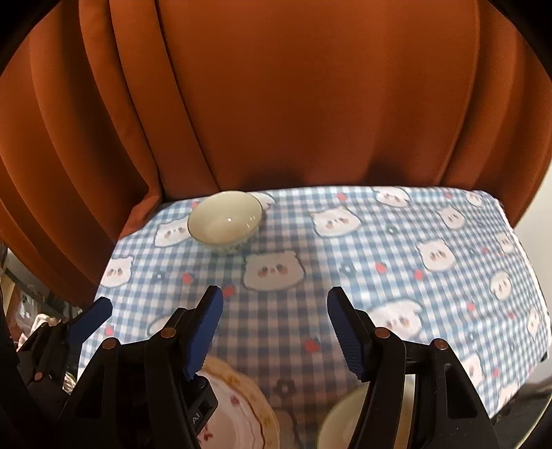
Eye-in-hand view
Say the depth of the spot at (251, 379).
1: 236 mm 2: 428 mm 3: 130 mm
1
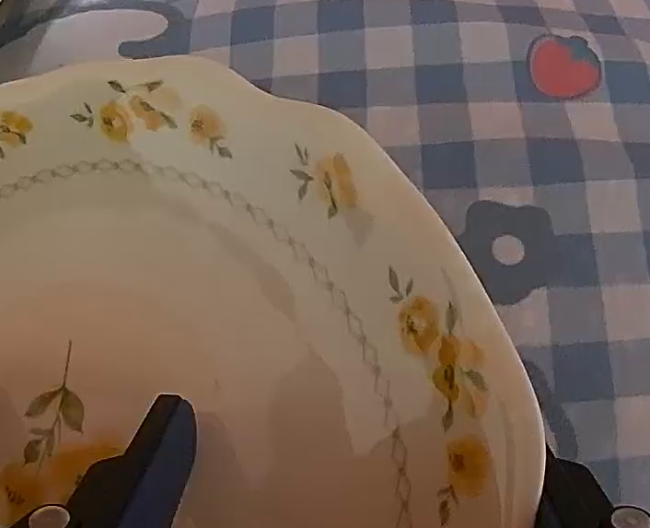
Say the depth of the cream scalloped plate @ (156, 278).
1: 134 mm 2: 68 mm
1
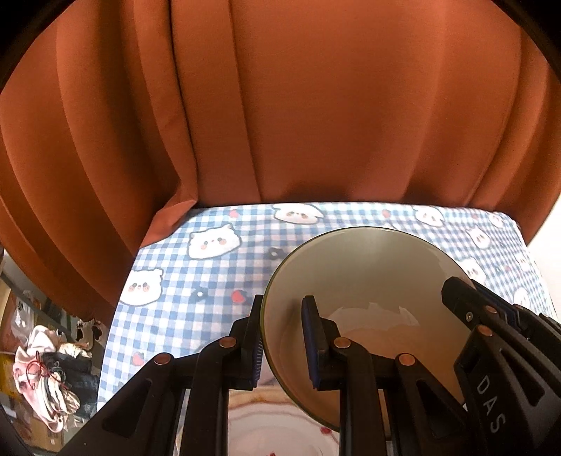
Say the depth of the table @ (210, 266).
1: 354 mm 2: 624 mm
1
